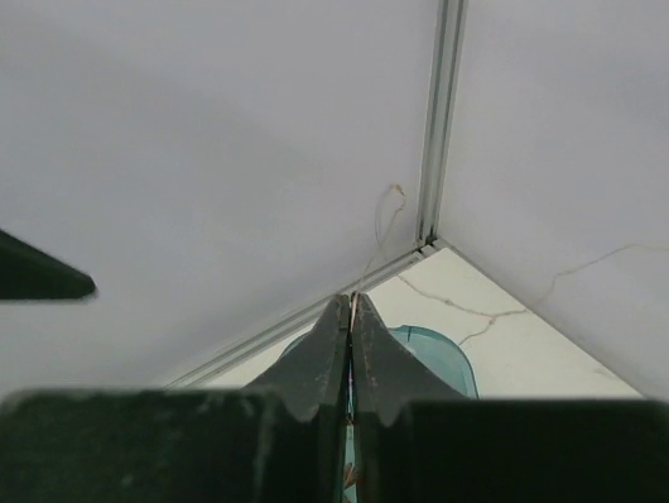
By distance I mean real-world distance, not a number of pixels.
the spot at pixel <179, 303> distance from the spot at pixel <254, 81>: 326 millimeters.
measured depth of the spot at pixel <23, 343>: 597 millimeters.
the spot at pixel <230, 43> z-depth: 536 millimeters.
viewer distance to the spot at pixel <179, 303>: 706 millimeters.
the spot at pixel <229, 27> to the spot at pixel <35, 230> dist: 297 millimeters.
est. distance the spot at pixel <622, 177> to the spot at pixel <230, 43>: 485 millimeters.
